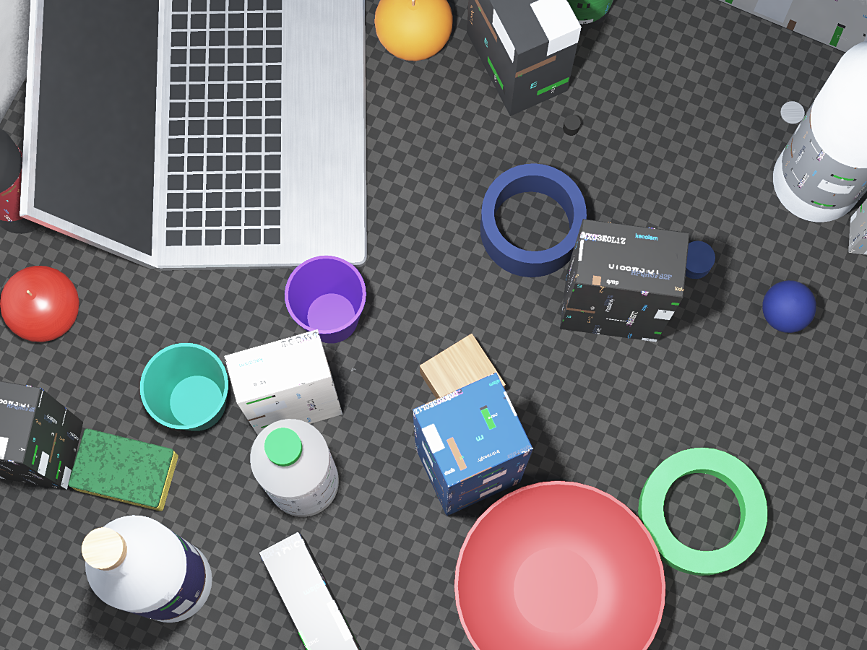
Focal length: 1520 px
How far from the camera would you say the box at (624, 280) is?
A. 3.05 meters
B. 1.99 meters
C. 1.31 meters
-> C
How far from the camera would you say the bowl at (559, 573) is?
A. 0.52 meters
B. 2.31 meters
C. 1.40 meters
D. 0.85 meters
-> C
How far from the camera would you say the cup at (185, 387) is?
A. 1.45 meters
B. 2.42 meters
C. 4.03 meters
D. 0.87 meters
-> A
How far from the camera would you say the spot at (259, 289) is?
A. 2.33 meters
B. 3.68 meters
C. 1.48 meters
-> C
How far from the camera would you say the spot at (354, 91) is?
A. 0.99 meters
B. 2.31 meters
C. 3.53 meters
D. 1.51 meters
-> D
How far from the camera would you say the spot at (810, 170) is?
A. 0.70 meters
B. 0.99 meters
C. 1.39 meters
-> C
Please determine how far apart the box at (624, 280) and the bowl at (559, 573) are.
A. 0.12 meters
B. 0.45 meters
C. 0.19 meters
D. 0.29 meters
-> D
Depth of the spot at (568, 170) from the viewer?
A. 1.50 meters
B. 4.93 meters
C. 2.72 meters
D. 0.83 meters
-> A
